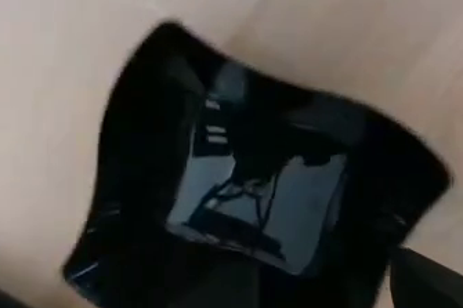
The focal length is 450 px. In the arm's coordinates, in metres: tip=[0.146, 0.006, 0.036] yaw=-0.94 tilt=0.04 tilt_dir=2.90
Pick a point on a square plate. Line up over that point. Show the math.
Square plate: pixel (253, 203)
Spot straight below the gripper: (315, 217)
Offset right in the image ~ -0.018 m
Offset up in the image ~ 0.004 m
Image right, in the arm's axes = (cos(yaw), sin(yaw)) = (cos(-0.94), sin(-0.94)) = (0.590, -0.808)
Image up, in the arm's axes = (-sin(yaw), cos(yaw)) = (0.808, 0.590)
Move = offset right * image right + offset up * image up = -0.018 * (0.590, -0.808) + 0.004 * (0.808, 0.590) = (-0.007, 0.017) m
Goal = tip + move = (0.146, 0.006) + (-0.007, 0.017) = (0.139, 0.023) m
Length of the move = sqrt((-0.007)**2 + 0.017**2) = 0.018 m
Already lined up (within 0.02 m)? 0.018 < 0.02, so yes
